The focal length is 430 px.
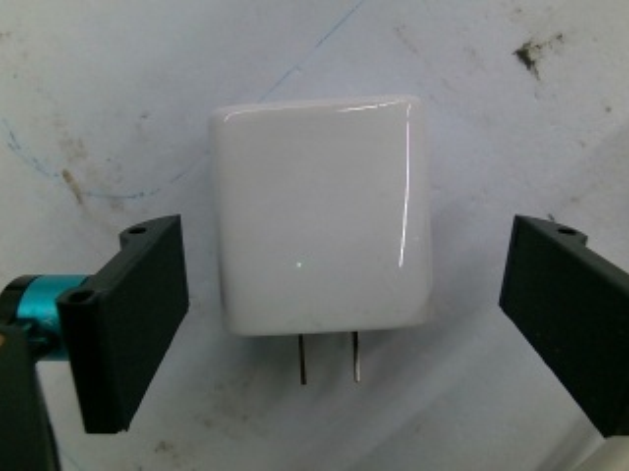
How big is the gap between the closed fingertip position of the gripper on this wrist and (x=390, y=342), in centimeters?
2.6

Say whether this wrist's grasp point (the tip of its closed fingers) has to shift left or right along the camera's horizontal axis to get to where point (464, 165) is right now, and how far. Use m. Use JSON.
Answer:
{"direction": "right", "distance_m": 0.033}

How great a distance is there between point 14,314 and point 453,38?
0.118 m

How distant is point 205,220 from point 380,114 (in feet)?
0.185

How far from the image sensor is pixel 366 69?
11.3cm

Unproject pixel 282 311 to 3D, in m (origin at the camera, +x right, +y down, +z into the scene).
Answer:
(-0.007, 0.016, 0.089)

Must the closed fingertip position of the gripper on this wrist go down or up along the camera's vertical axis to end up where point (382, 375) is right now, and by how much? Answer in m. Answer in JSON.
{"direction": "down", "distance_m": 0.031}

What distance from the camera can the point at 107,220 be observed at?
0.381ft

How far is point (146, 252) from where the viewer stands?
8.1cm

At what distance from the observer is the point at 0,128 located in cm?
11.5

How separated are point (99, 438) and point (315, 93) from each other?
11.4 centimetres

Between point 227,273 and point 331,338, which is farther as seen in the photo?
point 331,338

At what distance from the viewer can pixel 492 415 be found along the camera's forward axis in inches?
4.67

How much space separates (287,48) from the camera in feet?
0.370

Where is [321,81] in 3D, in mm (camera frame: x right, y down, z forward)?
(2, -41, 113)

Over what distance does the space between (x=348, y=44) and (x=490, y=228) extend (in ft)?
0.204

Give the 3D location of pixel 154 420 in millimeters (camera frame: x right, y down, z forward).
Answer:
(-45, 53, 119)

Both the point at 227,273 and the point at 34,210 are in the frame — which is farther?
the point at 34,210

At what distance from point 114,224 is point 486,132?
0.103 metres

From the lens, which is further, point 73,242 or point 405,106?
point 73,242

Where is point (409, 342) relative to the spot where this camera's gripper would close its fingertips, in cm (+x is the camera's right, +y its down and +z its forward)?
(1.9, 2.2, 0.4)

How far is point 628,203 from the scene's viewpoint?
115 millimetres

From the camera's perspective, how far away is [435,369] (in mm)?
118

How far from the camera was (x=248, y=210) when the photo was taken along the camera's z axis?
88 millimetres

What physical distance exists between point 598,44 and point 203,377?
5.47 inches
